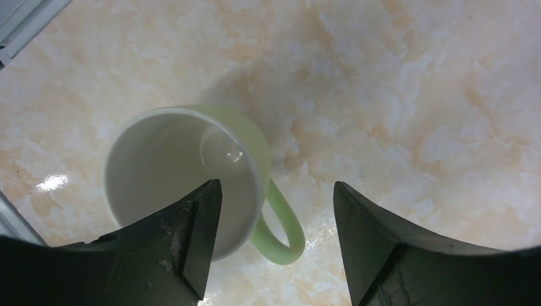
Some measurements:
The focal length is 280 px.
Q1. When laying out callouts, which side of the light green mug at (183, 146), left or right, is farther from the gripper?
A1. left

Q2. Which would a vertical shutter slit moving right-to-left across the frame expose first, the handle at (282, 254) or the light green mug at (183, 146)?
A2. the handle

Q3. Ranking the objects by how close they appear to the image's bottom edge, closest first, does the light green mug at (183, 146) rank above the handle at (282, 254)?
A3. no

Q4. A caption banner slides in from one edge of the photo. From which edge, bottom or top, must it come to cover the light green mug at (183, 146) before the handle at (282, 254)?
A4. top

